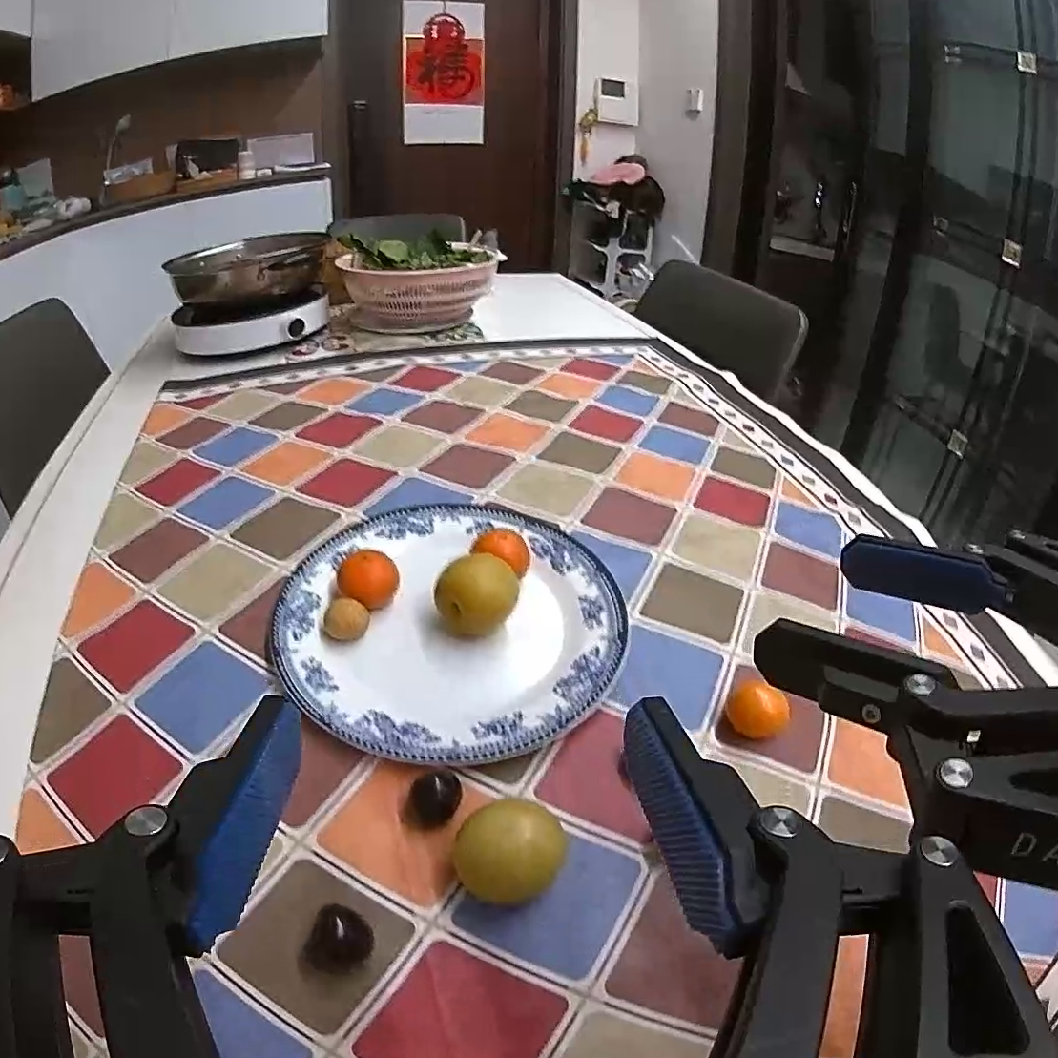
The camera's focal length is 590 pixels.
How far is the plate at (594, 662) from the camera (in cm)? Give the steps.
Physical size ≈ 21.6 cm
Edges: (268, 628), (627, 643)
Size in the image = √((627 − 268)² + (643 − 628)²) = 359 px
Depth = focal length × physical size / size in the image = 590 × 21.6 / 359 = 35.5 cm
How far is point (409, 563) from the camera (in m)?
0.406
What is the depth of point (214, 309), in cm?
74.4
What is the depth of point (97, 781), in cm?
26.4
